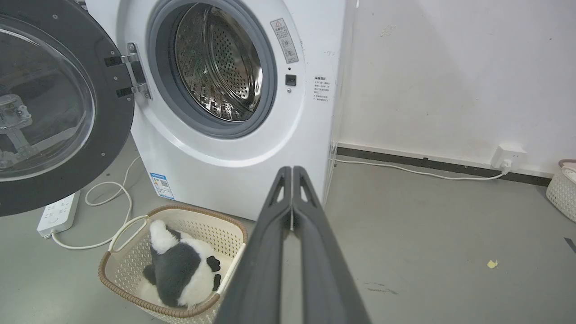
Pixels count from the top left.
nearer the camera? the surface at (296,118) or the power strip located at (58,213)
surface at (296,118)
which one is more distant the surface at (55,290) or the surface at (405,199)
surface at (405,199)
What's the distance to the surface at (287,59) from the camera position, in centimeters? Digits only.
44.4
Guess how far the surface at (81,78) is from the lens. Answer in centimeters. Digits only.
43.2
What's the distance from my viewpoint to the surface at (437,66), in centimeters? Digits only.
80.1
For the log: distance between the power strip located at (58,213) and the surface at (287,59), in centimeters? Digits only.
95.8
